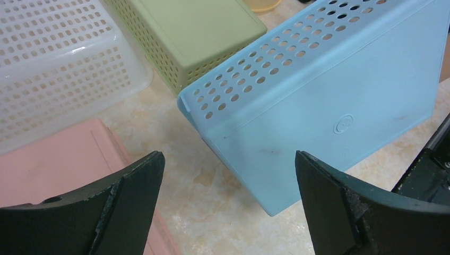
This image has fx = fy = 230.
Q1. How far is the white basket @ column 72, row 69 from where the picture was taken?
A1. 309 mm

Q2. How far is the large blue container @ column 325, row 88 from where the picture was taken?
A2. 222 mm

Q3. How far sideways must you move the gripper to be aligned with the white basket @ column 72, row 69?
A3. left by 213 mm

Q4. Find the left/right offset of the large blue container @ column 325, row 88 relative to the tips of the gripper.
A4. right by 94 mm

